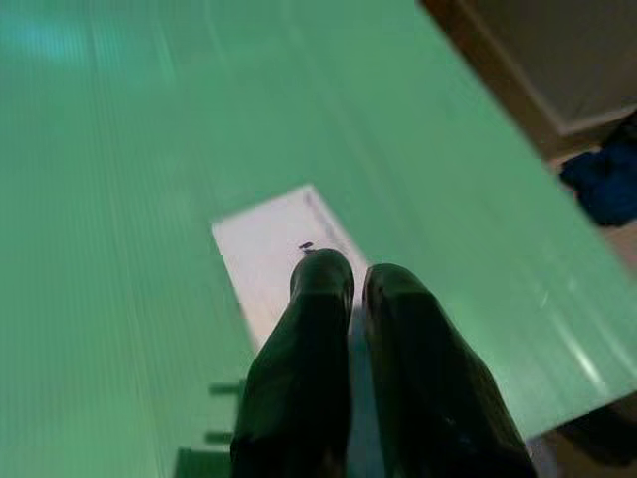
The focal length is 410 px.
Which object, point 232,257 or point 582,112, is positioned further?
point 582,112

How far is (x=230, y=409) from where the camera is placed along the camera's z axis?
0.163 metres

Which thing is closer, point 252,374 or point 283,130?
point 252,374

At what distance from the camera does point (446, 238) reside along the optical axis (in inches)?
7.61

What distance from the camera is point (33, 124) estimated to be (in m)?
0.227

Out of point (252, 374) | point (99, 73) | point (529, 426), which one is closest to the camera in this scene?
point (252, 374)

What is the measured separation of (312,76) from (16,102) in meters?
0.174

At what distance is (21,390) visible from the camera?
0.166 meters

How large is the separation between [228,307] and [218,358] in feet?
0.072

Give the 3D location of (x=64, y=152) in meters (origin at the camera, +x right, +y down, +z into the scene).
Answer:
(-0.140, -0.048, 0.218)

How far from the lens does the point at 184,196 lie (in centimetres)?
20.5

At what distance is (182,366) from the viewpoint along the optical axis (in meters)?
0.170

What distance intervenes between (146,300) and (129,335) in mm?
16

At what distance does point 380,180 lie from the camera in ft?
0.680

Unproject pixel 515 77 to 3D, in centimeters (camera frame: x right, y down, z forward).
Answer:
(41.9, -35.6, 86.9)

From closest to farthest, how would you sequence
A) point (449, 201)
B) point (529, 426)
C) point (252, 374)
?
point (252, 374)
point (529, 426)
point (449, 201)

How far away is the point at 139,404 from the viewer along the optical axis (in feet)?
0.537

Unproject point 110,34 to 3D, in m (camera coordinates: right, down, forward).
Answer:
(-0.135, -0.133, 0.257)

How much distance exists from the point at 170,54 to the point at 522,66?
844 millimetres

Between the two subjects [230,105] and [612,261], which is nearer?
[612,261]

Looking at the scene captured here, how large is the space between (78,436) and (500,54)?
0.997 m

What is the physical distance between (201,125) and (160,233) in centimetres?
6.7

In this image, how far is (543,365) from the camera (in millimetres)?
170
